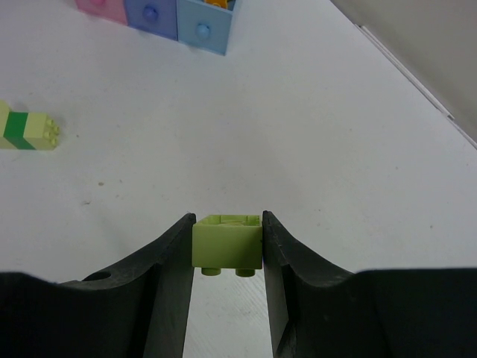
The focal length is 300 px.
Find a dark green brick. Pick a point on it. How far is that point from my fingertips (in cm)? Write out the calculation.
Where the fingertips would meet: at (229, 219), depth ≈ 14.9 cm
Dark green brick: at (17, 118), depth ≈ 32.2 cm
Forward = object depth − fingertip depth = 32.2 − 14.9 = 17.3 cm
Right of the fingertips ≈ -24.1 cm
Down from the fingertips ≈ -8.8 cm
Total distance = √(forward² + right² + down²) = √(17.3² + (-24.1)² + (-8.8)²) = 30.9 cm
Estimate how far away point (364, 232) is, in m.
0.382
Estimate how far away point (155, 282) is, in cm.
7.4
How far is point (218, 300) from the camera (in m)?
0.325
